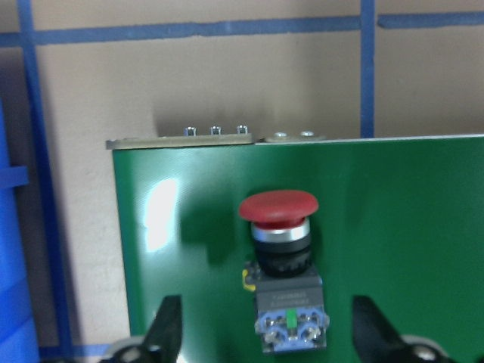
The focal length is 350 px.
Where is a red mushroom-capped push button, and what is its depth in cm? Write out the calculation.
Pixel: (274, 209)
Endpoints: (239, 209), (317, 209)
Apparent span = 317 - 239 = 78 px
Actual span ≈ 4.5 cm
Distance = focal length × actual span / apparent span = 350 × 4.5 / 78 = 20.2 cm
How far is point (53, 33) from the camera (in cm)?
27.6
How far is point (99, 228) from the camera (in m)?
0.295
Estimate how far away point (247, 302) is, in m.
0.222
